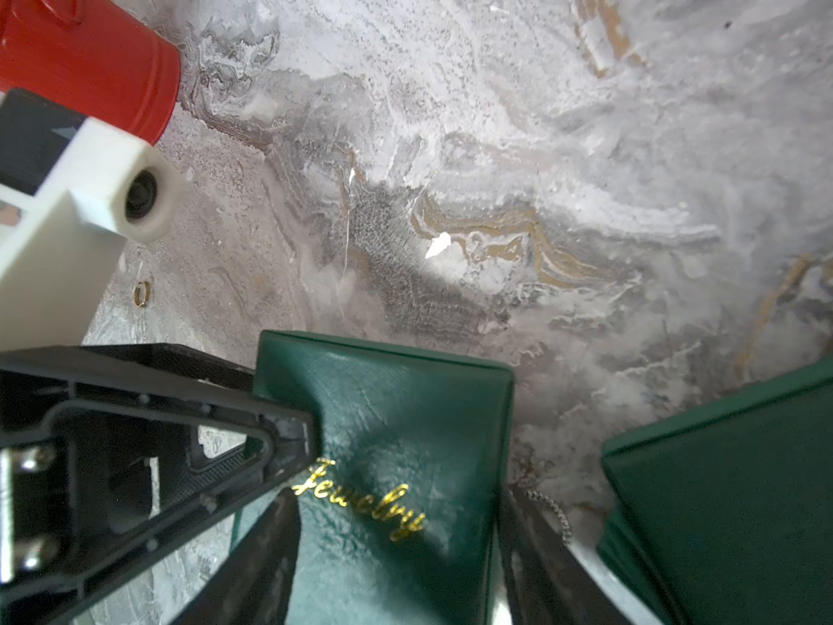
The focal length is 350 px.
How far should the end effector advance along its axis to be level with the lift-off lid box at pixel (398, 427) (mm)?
11 millimeters
